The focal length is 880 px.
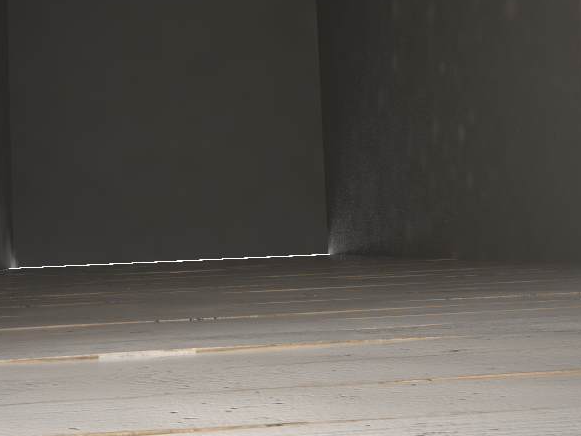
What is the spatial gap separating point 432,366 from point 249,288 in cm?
166

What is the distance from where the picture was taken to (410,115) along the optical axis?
5.30m

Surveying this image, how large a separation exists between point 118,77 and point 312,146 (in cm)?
176

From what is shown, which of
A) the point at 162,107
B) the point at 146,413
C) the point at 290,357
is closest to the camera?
the point at 146,413

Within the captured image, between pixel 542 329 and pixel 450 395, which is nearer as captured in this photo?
pixel 450 395

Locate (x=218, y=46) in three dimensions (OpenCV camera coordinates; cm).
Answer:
(-62, -147, 752)

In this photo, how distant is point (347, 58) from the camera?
6.69 meters

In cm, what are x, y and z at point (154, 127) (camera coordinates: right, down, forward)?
(-115, -77, 740)

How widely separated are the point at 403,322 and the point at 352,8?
17.6 feet

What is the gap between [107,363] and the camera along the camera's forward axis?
3.44 feet

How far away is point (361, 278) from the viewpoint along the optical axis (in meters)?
2.93

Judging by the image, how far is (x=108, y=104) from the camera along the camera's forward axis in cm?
734

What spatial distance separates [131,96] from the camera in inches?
290

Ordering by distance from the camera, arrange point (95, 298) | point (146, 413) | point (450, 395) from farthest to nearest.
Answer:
point (95, 298)
point (450, 395)
point (146, 413)

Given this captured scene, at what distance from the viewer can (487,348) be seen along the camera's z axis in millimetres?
1056

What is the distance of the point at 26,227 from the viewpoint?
7189 mm

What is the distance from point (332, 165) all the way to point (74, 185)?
2.15 metres

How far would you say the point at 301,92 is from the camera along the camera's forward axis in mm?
7642

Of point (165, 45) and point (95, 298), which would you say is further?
point (165, 45)

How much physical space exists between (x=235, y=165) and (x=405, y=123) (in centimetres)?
243

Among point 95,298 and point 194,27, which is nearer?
point 95,298

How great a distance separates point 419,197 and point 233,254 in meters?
2.63

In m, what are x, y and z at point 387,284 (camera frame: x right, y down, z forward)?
(0.27, 0.18, 2.49)
